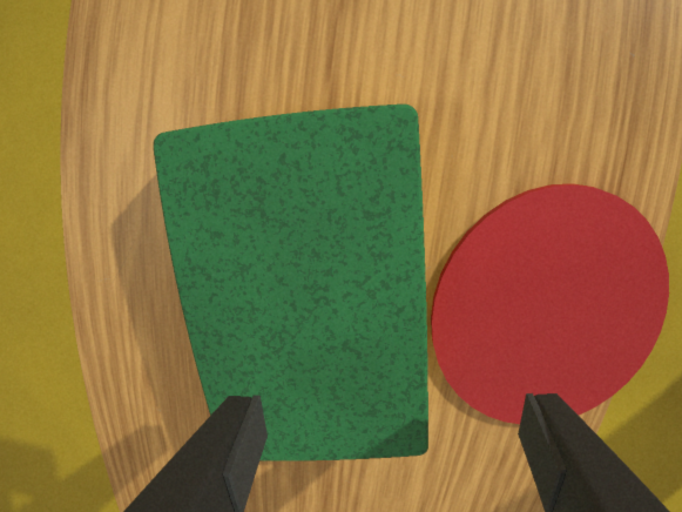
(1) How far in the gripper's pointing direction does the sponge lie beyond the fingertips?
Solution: 2.2cm
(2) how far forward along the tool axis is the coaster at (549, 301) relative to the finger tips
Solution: 5.3cm
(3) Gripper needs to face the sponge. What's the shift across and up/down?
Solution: left by 2.5cm and up by 3.2cm
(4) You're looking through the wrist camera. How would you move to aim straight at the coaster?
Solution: right by 6.0cm and up by 1.1cm
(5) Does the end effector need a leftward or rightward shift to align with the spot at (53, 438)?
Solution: left
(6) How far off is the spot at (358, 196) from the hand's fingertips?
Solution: 6.0cm
